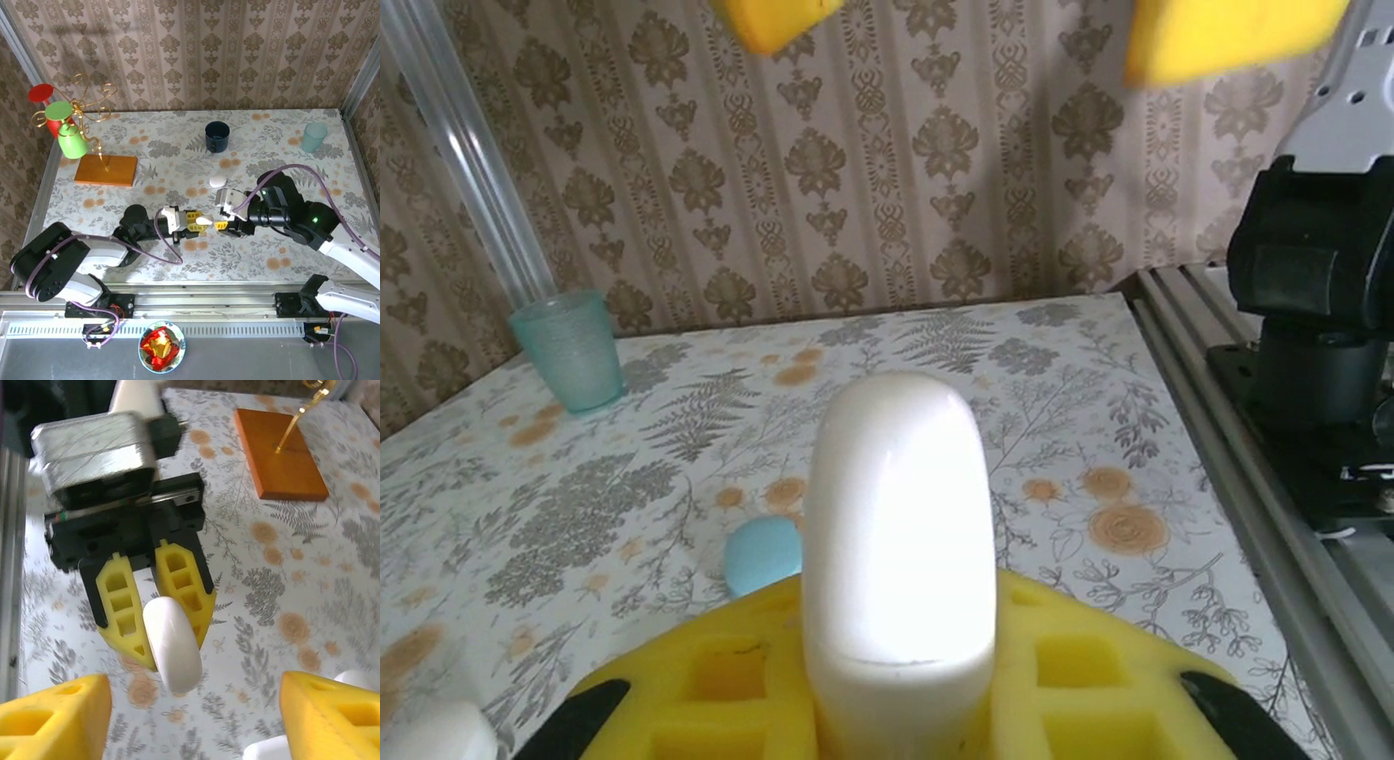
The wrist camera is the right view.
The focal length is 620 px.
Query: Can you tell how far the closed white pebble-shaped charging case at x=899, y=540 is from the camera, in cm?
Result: Approximately 6.2 centimeters.
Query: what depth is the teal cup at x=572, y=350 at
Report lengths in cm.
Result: Approximately 53.9 centimeters.
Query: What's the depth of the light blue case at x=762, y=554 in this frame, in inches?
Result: Approximately 12.6 inches.
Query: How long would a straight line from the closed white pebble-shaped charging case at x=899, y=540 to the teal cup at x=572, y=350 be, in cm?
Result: Approximately 55.5 centimeters.
